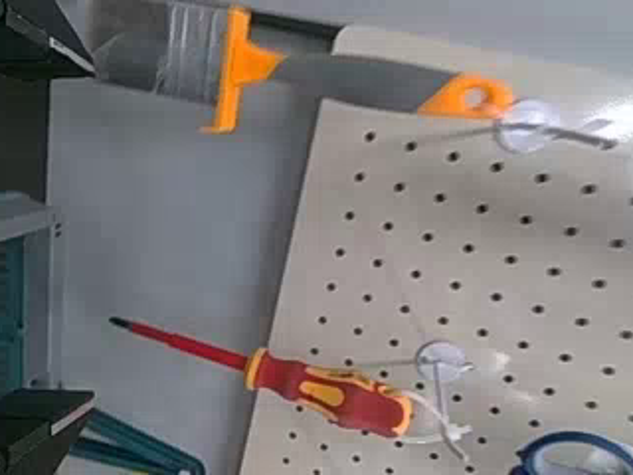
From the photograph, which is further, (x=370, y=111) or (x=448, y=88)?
(x=370, y=111)

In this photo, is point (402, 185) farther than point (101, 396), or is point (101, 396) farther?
point (101, 396)

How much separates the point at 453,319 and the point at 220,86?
0.741ft

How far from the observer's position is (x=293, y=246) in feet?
1.09

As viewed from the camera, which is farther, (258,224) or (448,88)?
(258,224)

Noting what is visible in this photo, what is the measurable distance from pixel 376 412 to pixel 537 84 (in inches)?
8.70

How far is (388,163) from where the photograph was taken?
302 mm

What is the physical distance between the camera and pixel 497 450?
335 mm

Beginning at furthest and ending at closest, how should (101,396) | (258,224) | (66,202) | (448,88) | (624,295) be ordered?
(101,396)
(66,202)
(258,224)
(624,295)
(448,88)

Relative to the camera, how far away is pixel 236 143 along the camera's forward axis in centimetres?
35.1

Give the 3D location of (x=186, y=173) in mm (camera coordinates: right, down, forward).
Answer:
(-112, -56, 367)

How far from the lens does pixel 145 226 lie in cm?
38.9

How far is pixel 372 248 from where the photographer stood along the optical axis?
0.32 m

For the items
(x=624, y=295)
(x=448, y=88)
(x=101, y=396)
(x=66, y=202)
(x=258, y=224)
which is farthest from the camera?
(x=101, y=396)

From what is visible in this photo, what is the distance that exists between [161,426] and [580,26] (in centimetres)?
49.6

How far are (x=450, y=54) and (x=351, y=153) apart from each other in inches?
3.47

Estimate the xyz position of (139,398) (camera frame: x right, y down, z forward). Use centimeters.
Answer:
(-18.6, 17.0, 44.0)

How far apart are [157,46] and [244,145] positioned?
130 mm

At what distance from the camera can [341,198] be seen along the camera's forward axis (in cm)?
31.5

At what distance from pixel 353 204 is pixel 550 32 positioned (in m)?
0.17

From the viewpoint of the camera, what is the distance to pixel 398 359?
0.33m

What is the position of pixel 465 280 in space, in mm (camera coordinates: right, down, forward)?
(106, 30, 309)

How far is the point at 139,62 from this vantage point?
0.751 ft
